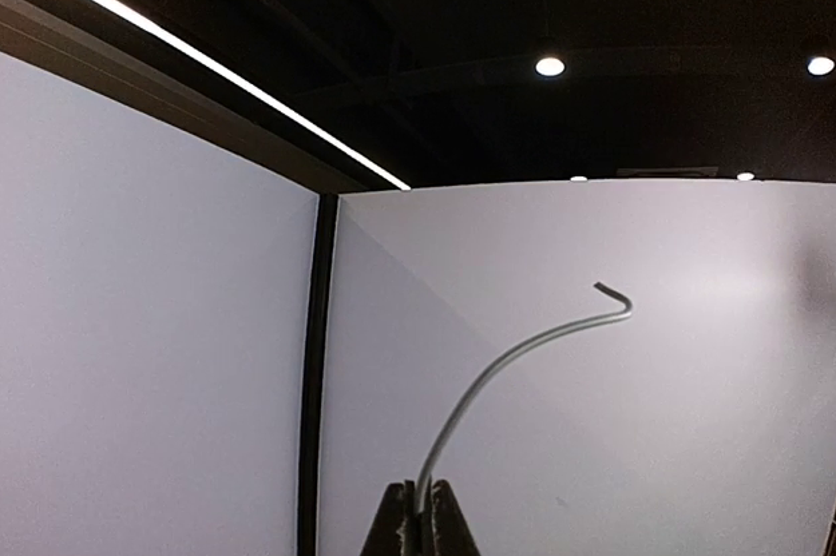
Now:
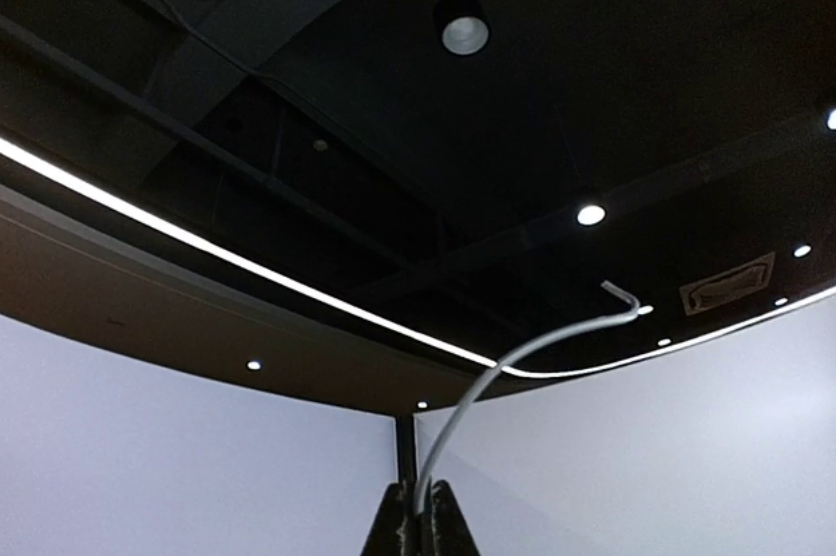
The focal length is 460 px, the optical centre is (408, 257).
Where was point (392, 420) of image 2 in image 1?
[316, 196]
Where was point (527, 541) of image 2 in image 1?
[433, 338]
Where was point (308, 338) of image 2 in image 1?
[241, 137]
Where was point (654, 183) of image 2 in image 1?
[621, 57]
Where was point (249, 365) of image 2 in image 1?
hidden
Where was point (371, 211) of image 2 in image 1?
[328, 18]
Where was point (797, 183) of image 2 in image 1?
[761, 112]
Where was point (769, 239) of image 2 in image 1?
[717, 154]
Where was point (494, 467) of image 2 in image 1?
[411, 256]
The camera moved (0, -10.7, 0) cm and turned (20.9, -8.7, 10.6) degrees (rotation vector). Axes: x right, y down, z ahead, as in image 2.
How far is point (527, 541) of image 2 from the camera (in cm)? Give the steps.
Same point in image 1: (433, 338)
Lens distortion: too large to triangulate
Depth by eye: about 69.7 cm
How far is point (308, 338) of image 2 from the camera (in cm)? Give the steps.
Same point in image 1: (241, 137)
Lens distortion: too large to triangulate
Depth by eye: about 366.7 cm
